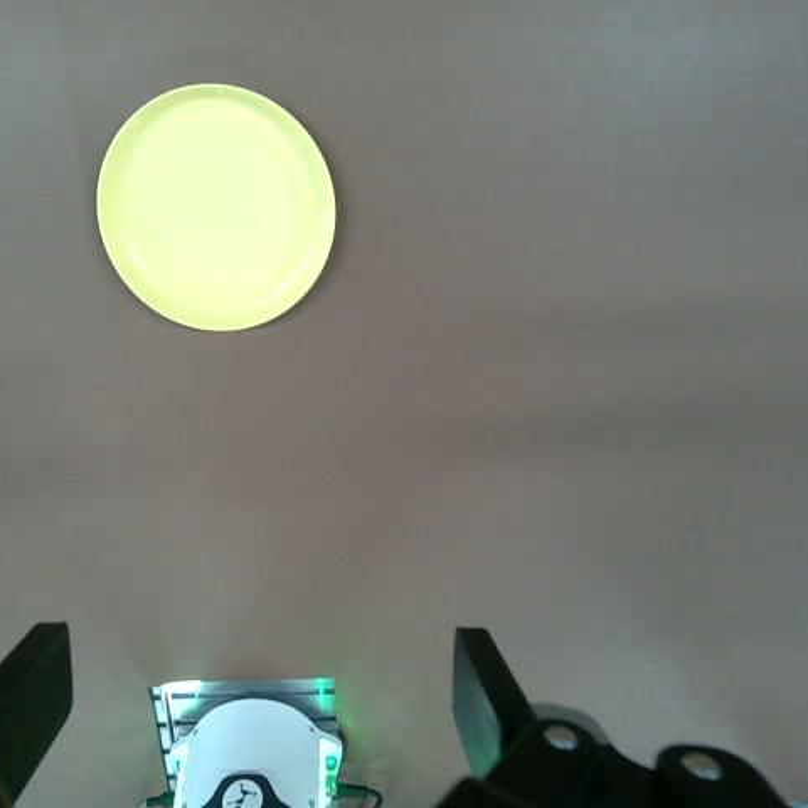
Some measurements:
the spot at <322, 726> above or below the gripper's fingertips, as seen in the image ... below
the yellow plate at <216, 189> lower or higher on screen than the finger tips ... higher
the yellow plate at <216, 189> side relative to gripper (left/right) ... left
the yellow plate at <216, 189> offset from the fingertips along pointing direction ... 14.7 in
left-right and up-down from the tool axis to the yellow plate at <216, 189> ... left: 2.4 in and up: 7.4 in
